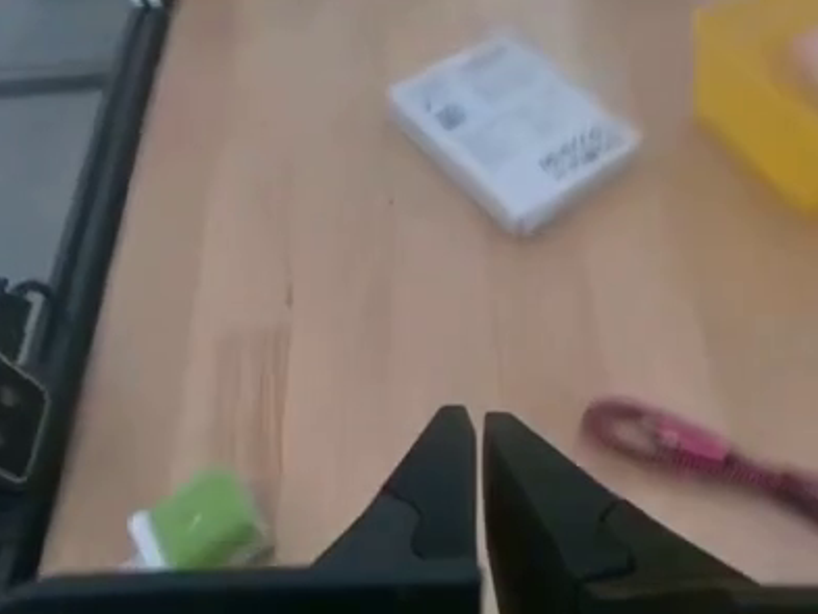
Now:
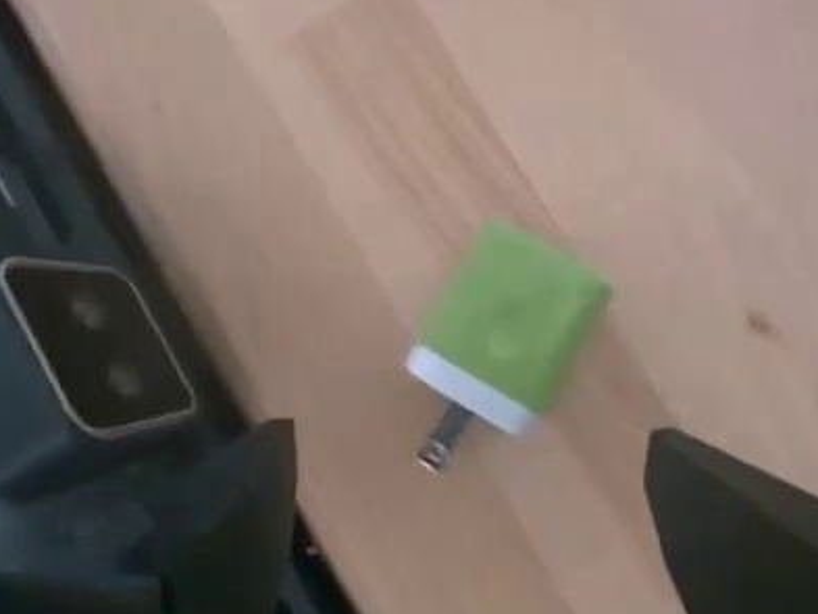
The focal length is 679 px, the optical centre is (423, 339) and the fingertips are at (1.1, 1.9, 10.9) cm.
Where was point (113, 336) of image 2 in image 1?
[10, 413]
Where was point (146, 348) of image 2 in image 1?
[22, 431]
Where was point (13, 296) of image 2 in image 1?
out of view
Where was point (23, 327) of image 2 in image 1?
out of view
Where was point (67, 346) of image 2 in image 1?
out of view
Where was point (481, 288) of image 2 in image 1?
[194, 497]
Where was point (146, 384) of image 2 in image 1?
[4, 447]
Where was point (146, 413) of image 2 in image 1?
out of view
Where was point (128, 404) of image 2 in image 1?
out of view
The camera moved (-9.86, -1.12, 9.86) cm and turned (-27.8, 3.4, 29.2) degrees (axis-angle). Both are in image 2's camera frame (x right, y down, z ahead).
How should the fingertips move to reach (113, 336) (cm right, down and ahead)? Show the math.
Match in image 1: (10, 413)
Lens distortion: small
With the camera's turn undone = (10, 413) rotated by (27.8, -3.4, -29.2) degrees = (-33, 301)
Parallax in x = -33 − 113 = -146 px
Pixels from centre = -33 − 423 = -456 px
Depth = (focal length × move right − pixels from centre × move ahead) ÷ parallax = (679 × (-9.86) − (-456) × 9.86) ÷ (-146) = (-6694.94 − (-4496.16)) ÷ (-146) = -2198.78 ÷ (-146) = 15.1 cm
Right of the camera = (x − centre x) × depth ÷ focal length = (113 − 423) × 15.1 ÷ 679 = -6.9 cm
Down from the camera = (y − centre y) × depth ÷ focal length = (336 − 339) × 15.1 ÷ 679 = -0.1 cm
From the fingertips = (right, down, depth) − fingertips = (-6.9, -0.1, 15.1) − (1.1, 1.9, 10.9) = (-8.0, -2.0, 4.2) cm
Would closing now pinch that exact spot? no
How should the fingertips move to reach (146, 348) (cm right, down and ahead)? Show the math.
Match in image 1: (22, 431)
Lens distortion: small
With the camera's turn undone = (22, 431) rotated by (27.8, -3.4, -29.2) degrees = (-9, 309)
Parallax in x = -9 − 146 = -155 px
Pixels from centre = -9 − 423 = -432 px
Depth = (focal length × move right − pixels from centre × move ahead) ÷ parallax = (679 × (-9.86) − (-432) × 9.86) ÷ (-155) = (-6694.94 − (-4259.52)) ÷ (-155) = -2435.42 ÷ (-155) = 15.7 cm
Right of the camera = (x − centre x) × depth ÷ focal length = (146 − 423) × 15.7 ÷ 679 = -6.4 cm
Down from the camera = (y − centre y) × depth ÷ focal length = (348 − 339) × 15.7 ÷ 679 = 0.2 cm
From the fingertips = (right, down, depth) − fingertips = (-6.4, 0.2, 15.7) − (1.1, 1.9, 10.9) = (-7.5, -1.7, 4.8) cm
Would closing now pinch that exact spot? no
